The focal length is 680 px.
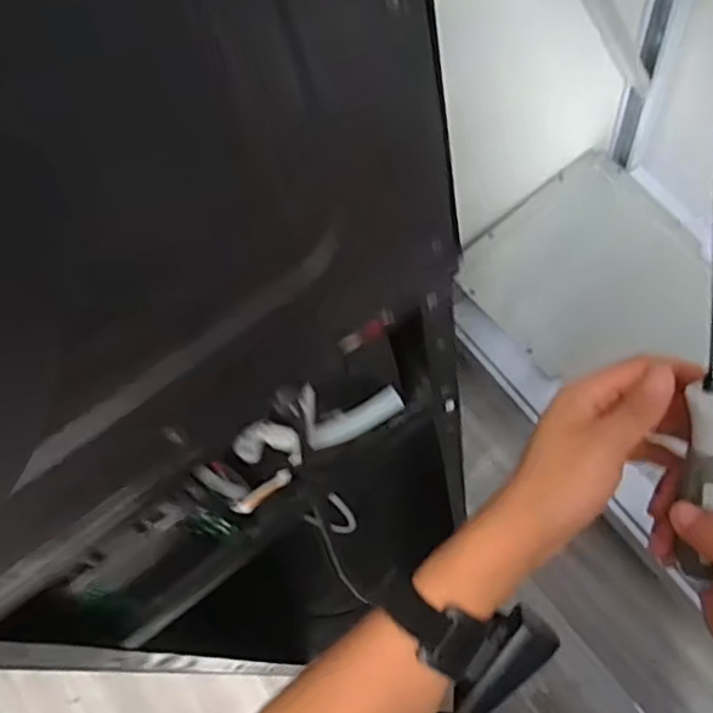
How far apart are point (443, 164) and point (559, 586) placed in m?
0.828

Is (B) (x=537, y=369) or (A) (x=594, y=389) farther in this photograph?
(B) (x=537, y=369)

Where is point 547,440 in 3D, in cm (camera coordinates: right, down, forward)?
(9.5, 4.2, 32.7)

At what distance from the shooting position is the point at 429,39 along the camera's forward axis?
0.260m

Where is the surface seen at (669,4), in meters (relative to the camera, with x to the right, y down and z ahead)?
(0.374, -0.403, 0.860)

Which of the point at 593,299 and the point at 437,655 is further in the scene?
the point at 593,299

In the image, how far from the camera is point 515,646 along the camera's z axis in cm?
35.1

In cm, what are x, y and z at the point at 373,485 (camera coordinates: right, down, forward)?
(2.7, 18.9, 96.5)

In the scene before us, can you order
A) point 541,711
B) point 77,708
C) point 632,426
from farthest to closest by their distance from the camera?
1. point 77,708
2. point 541,711
3. point 632,426

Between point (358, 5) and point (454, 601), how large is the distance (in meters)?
0.253

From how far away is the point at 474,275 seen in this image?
99.5 centimetres

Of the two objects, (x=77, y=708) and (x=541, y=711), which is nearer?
(x=541, y=711)

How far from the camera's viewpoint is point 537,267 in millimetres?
1009

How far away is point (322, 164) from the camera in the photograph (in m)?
0.280

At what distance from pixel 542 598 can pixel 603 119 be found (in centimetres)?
69.3

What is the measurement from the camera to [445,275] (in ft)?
1.170

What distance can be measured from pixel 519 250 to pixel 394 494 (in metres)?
0.395

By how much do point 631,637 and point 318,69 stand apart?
933 mm

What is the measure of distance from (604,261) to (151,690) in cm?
92.8

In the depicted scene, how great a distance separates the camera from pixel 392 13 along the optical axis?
248 millimetres

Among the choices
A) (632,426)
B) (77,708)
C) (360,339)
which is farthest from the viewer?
(77,708)

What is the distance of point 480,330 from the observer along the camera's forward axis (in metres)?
0.971

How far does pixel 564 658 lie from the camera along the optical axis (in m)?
0.905
